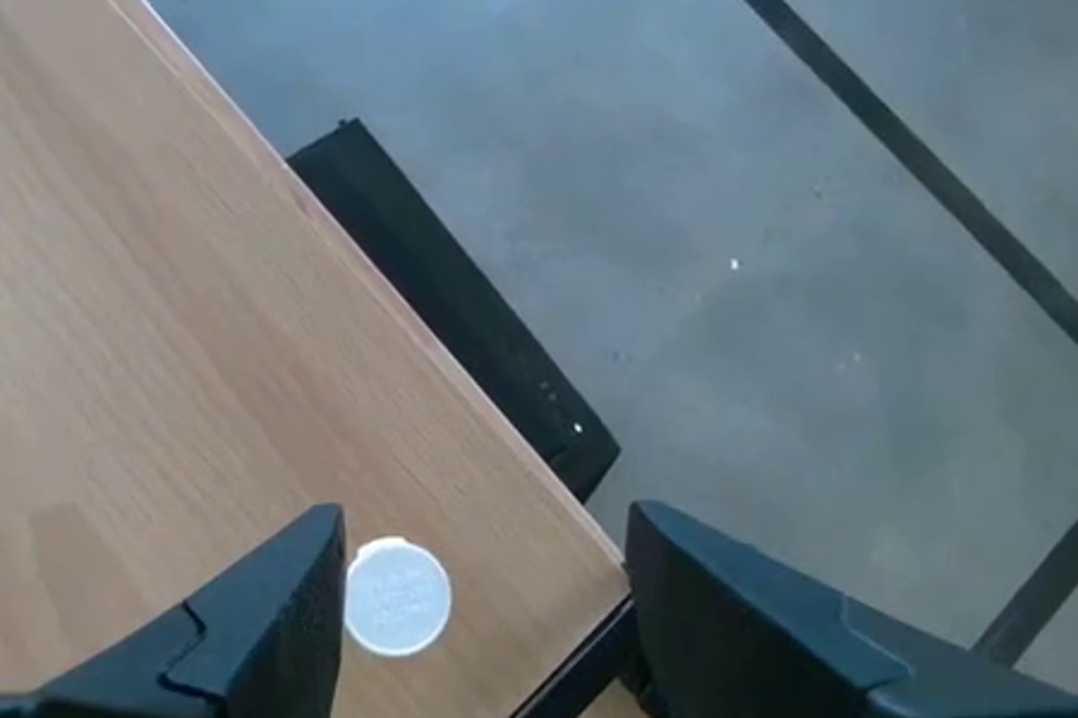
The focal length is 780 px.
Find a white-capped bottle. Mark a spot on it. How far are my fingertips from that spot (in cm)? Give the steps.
Where the fingertips would meet: pixel (501, 535), depth ≈ 10.9 cm
White-capped bottle: pixel (398, 597), depth ≈ 18.6 cm
Ahead = object depth − fingertip depth = 18.6 − 10.9 = 7.7 cm
Right of the fingertips ≈ -1.7 cm
Down from the fingertips ≈ 2.8 cm
Total distance = √(ahead² + right² + down²) = √(7.7² + (-1.7)² + 2.8²) = 8.4 cm
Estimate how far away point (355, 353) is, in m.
0.268
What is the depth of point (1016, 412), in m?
1.449
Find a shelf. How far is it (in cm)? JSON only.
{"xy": [3, 329], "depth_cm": 24.8}
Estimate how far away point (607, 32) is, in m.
1.486
